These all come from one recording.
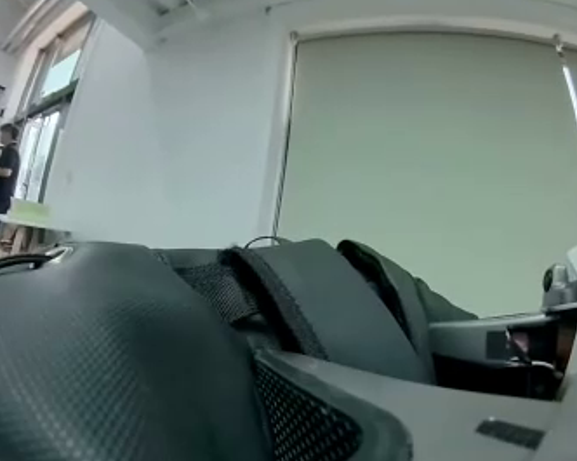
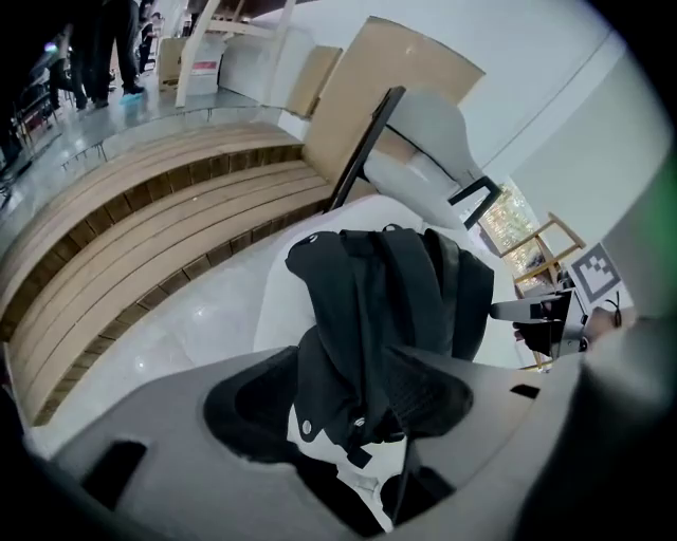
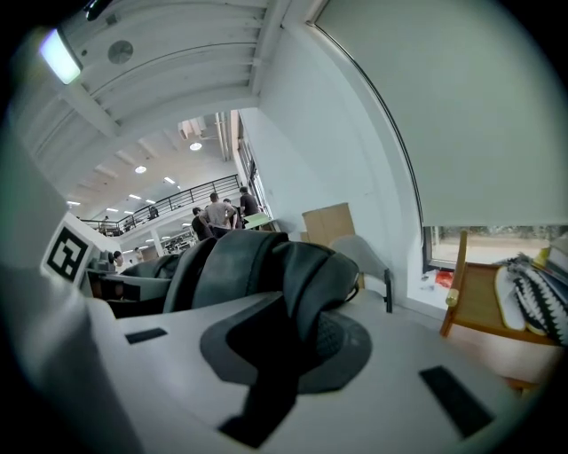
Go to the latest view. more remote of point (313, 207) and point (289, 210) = point (289, 210)
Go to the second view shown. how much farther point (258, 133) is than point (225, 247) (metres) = 0.2
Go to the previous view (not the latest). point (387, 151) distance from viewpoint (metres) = 0.7
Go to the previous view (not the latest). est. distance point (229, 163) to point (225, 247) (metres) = 0.4
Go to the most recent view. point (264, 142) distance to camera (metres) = 1.8
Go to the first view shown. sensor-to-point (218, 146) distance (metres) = 1.4
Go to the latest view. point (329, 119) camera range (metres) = 0.7
